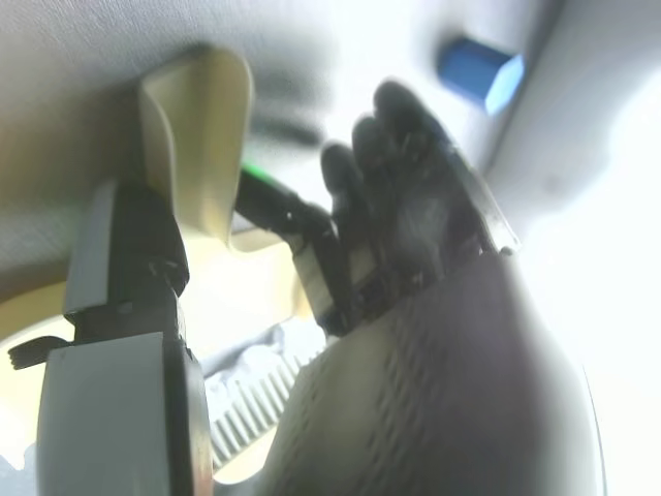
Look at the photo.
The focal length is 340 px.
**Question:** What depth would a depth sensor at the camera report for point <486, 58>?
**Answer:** 196 mm.

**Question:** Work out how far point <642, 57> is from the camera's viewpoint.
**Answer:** 238 mm.

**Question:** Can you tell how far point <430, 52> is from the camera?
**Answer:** 190 mm.

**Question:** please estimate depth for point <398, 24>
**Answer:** 161 mm.

